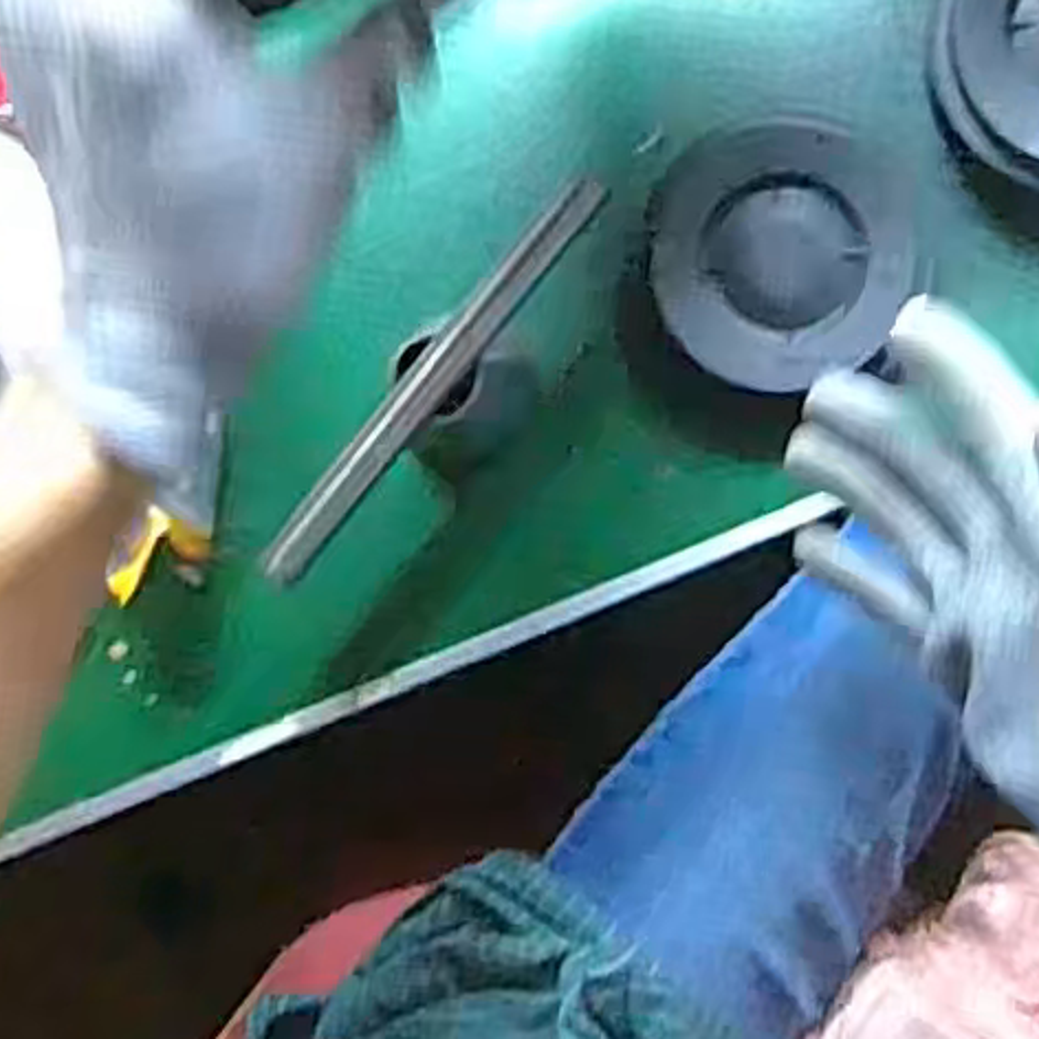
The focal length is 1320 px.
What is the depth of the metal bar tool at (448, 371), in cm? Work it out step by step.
Edges: (595, 179), (266, 578)
Actual span parallel to the image plane ~ 20.5 cm
Span in pixels = sqrt((595 - 266)**2 + (578 - 179)**2) = 517 px
Depth = focal length * actual span / span in pixels = 1320 * 20.5 / 517 = 52.3 cm
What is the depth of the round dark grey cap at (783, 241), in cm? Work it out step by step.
Edges: (783, 119), (783, 394)
Actual span parallel to the image plane ~ 11.6 cm
Span in pixels = 394 - 119 = 275 px
Depth = focal length * actual span / span in pixels = 1320 * 11.6 / 275 = 55.7 cm
